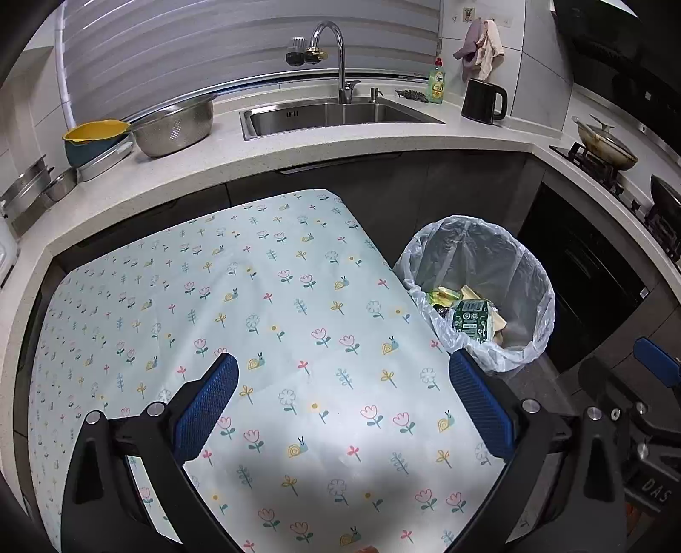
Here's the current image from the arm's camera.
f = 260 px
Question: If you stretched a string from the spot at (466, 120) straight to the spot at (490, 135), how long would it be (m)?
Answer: 0.151 m

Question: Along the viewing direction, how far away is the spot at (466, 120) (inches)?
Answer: 28.5 in

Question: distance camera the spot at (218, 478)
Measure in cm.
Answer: 16.3 cm

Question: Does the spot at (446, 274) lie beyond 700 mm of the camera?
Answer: no

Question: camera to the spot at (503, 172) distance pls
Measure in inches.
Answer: 29.4 in

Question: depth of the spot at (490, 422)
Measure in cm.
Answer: 6.8 cm

